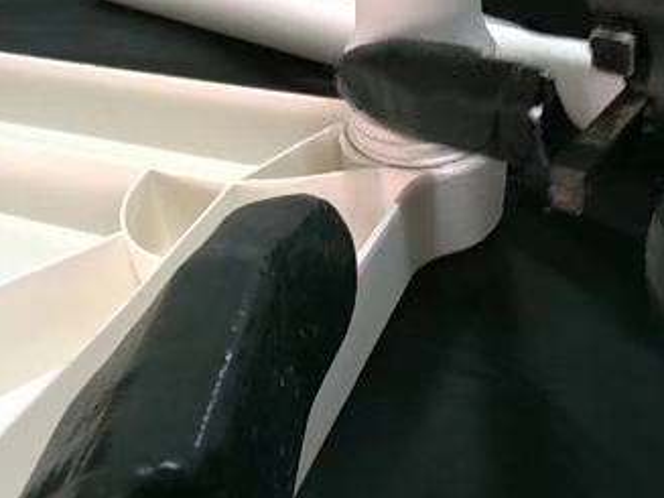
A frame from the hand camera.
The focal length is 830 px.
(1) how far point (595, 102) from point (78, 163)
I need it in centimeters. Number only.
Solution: 15.8
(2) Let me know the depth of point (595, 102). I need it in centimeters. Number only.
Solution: 19.8
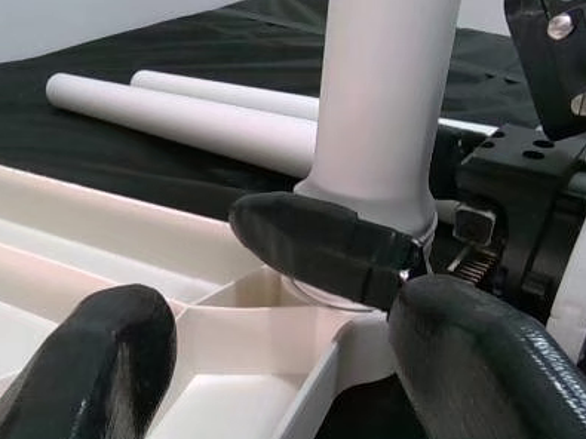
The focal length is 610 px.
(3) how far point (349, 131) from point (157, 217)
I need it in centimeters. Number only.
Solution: 9.6
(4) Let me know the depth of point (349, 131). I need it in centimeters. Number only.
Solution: 19.1
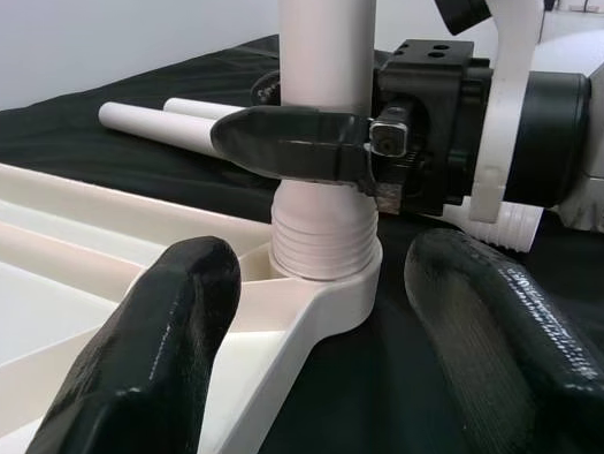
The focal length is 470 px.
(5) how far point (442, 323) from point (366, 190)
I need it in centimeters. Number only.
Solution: 8.6
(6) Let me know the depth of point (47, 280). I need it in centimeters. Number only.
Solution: 26.3
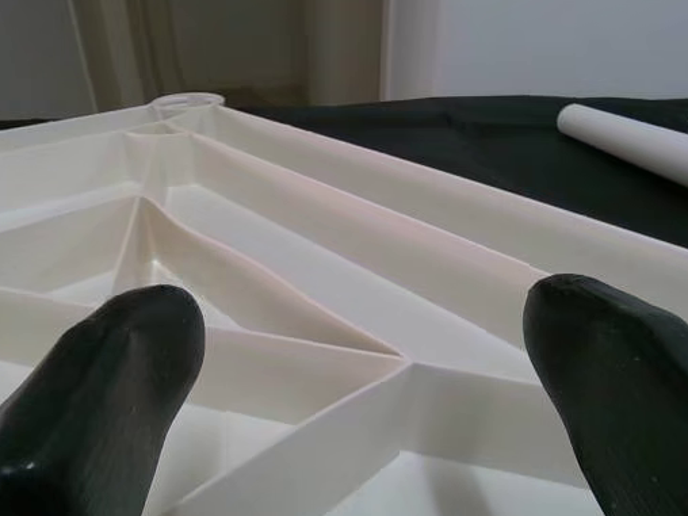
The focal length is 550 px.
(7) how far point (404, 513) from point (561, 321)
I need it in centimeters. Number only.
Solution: 7.4
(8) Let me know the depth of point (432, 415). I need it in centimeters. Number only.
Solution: 15.0
